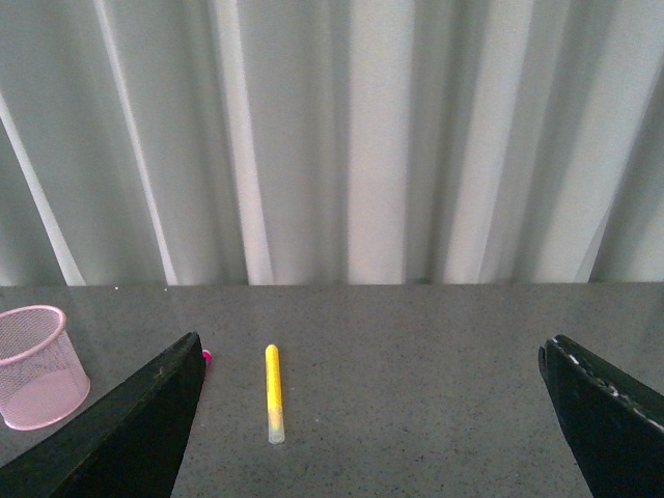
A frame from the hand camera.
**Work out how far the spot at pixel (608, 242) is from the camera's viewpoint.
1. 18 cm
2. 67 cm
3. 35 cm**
2

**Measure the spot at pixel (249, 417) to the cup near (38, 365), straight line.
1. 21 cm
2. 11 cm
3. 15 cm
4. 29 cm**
1

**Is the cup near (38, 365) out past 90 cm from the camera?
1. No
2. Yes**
1

